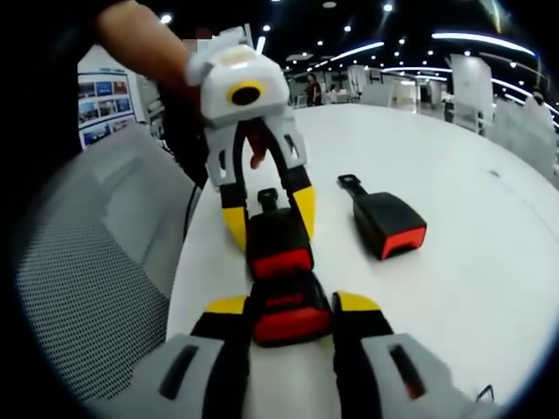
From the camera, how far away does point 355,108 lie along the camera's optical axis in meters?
1.052

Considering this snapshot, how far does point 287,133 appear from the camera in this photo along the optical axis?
0.536 ft

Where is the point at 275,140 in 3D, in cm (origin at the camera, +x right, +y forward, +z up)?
(-1.0, 16.4, 6.9)

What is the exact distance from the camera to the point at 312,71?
15.550 ft

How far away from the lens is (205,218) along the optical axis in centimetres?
24.2

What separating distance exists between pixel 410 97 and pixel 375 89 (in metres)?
4.847

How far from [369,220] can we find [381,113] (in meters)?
0.952

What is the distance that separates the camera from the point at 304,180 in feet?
0.563

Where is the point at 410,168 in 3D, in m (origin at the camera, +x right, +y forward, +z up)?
(0.216, 0.261, 0.078)

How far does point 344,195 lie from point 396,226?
0.351 feet

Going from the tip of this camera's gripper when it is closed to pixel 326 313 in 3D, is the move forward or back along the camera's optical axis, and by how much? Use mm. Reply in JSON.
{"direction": "back", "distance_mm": 32}

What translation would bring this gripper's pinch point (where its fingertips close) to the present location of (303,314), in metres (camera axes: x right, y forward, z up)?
(0.005, -0.034, 0.005)

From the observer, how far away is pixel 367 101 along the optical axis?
1.307 meters

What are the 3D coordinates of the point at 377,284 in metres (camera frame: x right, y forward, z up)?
(0.070, 0.122, -0.054)

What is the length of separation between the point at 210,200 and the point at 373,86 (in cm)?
175.7

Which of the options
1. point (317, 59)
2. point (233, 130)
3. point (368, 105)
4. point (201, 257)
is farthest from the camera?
point (317, 59)

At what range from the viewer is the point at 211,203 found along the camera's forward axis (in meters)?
0.274

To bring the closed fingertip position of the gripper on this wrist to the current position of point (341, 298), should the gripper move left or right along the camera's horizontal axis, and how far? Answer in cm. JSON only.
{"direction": "right", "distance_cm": 3.0}

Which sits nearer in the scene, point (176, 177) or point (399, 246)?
point (399, 246)

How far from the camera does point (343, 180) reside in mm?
251

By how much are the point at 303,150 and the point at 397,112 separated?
1.122m

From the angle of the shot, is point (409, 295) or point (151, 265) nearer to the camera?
point (409, 295)

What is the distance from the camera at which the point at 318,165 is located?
12.55 inches

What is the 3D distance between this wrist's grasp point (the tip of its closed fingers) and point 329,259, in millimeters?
48

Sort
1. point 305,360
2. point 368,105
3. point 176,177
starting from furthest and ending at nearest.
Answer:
1. point 368,105
2. point 176,177
3. point 305,360

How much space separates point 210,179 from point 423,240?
0.206 meters

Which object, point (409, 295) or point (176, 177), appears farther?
point (176, 177)
